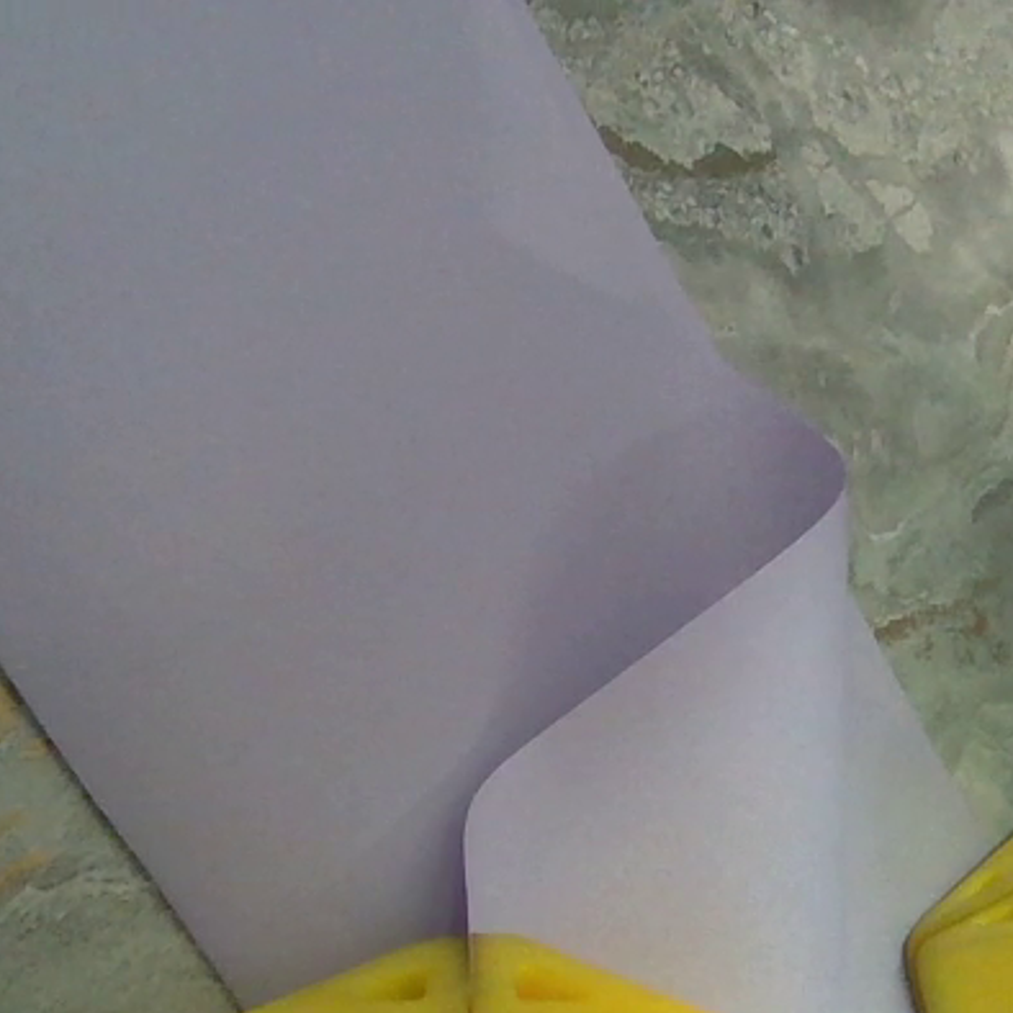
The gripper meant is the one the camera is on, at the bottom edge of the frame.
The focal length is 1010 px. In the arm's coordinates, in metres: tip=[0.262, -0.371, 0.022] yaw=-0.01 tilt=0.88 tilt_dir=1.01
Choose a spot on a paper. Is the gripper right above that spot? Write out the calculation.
Paper: pixel (258, 343)
Where the gripper would land: (435, 991)
Error right in the image ≈ -0.024 m
Error up in the image ≈ 0.061 m
Image right, in the arm's axes = (cos(yaw), sin(yaw)) = (cos(-0.01), sin(-0.01)) = (1.000, -0.010)
Image up, in the arm's axes = (-sin(yaw), cos(yaw)) = (0.010, 1.000)
Move = error right * image right + error up * image up = -0.024 * (1.000, -0.010) + 0.061 * (0.010, 1.000) = (-0.023, 0.061) m
Target = tip + move = (0.262, -0.371) + (-0.023, 0.061) = (0.239, -0.310) m
Length of the move = sqrt((-0.023)^2 + 0.061^2) = 0.065 m
Lined up (within 0.02 m)? 0.065 >= 0.02, so no
